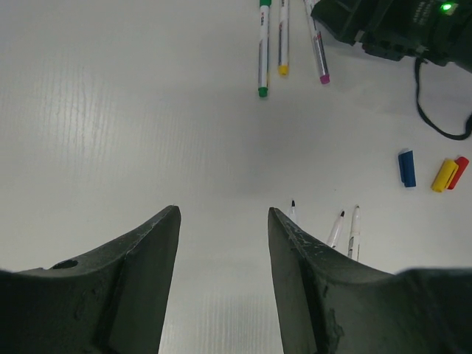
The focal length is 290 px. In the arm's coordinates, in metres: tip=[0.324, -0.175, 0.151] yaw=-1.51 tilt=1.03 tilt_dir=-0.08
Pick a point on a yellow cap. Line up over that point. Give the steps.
Yellow cap: pixel (450, 167)
Where the gripper would land: (207, 217)
Gap right in the image ~ 0.281 m
Gap up in the image ~ 0.057 m
Image right, in the arm's axes = (cos(yaw), sin(yaw)) = (cos(-1.51), sin(-1.51)) = (0.061, -0.998)
Image up, in the arm's axes = (-sin(yaw), cos(yaw)) = (0.998, 0.061)
Move = gap right * image right + gap up * image up = 0.281 * (0.061, -0.998) + 0.057 * (0.998, 0.061) = (0.074, -0.277) m
Goal = tip + move = (0.324, -0.175) + (0.074, -0.277) = (0.398, -0.452) m
Length of the move = sqrt(0.074**2 + (-0.277)**2) = 0.287 m
Lined up before moving (within 0.02 m)? 0.287 >= 0.02, so no
